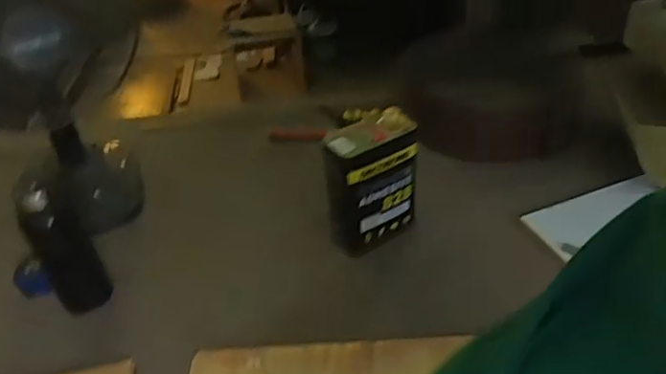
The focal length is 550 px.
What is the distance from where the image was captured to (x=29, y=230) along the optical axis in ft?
3.020

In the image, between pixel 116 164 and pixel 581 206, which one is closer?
pixel 581 206

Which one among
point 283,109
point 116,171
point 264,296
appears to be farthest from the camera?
point 283,109

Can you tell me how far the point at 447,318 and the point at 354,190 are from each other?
29.7 centimetres

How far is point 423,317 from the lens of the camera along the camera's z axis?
102.8cm

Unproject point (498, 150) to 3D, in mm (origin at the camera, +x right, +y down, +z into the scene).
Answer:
(434, -95, 1413)

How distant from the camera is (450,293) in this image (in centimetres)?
103.6

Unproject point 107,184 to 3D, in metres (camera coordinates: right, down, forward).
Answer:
(-0.513, -0.007, 1.301)

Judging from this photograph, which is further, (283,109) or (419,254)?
(283,109)

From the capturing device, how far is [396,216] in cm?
109.3

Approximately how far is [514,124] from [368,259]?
0.609m

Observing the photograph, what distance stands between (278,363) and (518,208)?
603 mm

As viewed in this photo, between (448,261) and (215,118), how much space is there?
0.732 meters

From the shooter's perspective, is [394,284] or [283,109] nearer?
[394,284]

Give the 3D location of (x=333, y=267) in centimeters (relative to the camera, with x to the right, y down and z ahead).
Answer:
(0.1, 15.0, 102.7)

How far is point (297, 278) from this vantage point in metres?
1.011

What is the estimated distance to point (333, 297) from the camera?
1.023 metres

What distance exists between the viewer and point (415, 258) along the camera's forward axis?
106.8 centimetres

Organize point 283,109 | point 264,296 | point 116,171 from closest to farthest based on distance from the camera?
point 264,296 < point 116,171 < point 283,109

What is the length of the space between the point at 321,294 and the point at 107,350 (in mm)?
391

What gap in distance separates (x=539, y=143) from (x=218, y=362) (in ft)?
3.197

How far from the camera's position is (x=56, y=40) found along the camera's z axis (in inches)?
37.03

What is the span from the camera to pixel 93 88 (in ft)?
6.517
